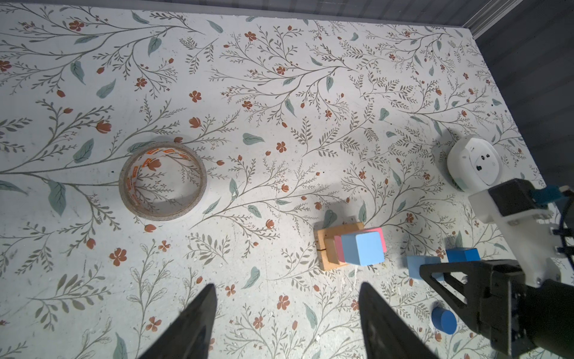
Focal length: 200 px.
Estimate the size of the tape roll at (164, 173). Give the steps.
Real size ≈ 8.8 cm
Edges: (162, 142), (162, 220)
Apparent size = 220 - 142 = 78 px
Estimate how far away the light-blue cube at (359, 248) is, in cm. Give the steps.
Real size ≈ 4.1 cm
Edges: (343, 251), (382, 246)
Apparent size = √((382 - 343)² + (251 - 246)²) = 39 px
Distance from the camera = focal length · real size / apparent size = 200 · 4.1 / 39 = 21.0 cm
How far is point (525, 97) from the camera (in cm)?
50.5
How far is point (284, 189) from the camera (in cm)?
29.6
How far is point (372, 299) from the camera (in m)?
0.081
